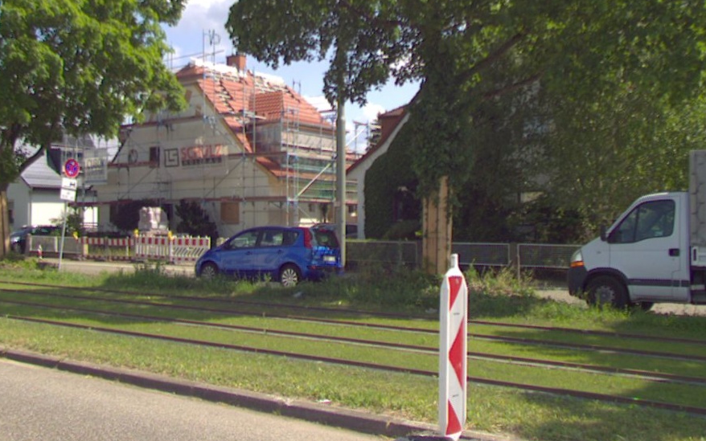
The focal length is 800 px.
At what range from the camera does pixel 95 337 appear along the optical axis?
34.7 ft

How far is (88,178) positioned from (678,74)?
3486 centimetres

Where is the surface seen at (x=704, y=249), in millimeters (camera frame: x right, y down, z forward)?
(5665, 444, 13992)

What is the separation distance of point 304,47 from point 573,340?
11.0 m

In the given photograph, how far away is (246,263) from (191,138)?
71.3ft

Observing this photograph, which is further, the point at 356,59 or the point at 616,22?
the point at 356,59

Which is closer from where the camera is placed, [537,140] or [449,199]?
[449,199]

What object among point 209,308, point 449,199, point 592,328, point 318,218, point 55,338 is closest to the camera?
point 55,338

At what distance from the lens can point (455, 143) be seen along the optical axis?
55.4 feet

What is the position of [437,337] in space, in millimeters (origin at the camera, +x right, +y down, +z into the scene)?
(1125, 1563, 11329)

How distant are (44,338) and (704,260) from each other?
34.4 ft

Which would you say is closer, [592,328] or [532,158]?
[592,328]

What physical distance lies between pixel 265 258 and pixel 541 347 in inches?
385

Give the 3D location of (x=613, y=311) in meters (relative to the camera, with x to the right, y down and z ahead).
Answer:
(4.01, 1.38, 13.26)

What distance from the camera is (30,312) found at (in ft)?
45.6

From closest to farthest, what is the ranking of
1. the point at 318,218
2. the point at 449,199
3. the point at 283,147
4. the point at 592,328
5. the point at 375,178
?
1. the point at 592,328
2. the point at 449,199
3. the point at 375,178
4. the point at 283,147
5. the point at 318,218

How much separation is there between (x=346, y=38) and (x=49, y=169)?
3728cm

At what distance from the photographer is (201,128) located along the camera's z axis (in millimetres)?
39516

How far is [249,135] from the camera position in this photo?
36.3m

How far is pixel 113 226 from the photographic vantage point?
3940 cm

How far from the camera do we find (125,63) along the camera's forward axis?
2423 cm

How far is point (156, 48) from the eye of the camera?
27359 mm

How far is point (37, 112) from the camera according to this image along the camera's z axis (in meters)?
26.9
